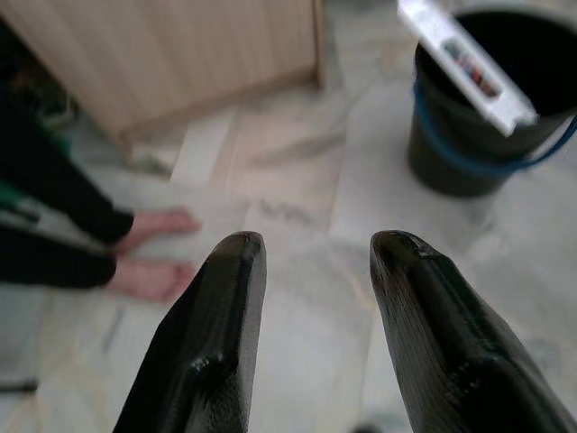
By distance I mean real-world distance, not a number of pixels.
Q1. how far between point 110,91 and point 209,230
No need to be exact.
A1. 383 mm

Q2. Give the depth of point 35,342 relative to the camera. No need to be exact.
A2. 820 mm

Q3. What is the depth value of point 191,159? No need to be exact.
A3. 958 mm

